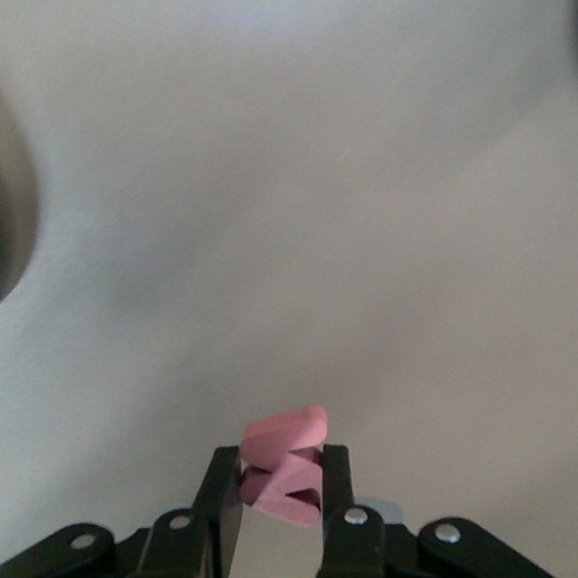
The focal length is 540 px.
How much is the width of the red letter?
Probably around 0.022m.

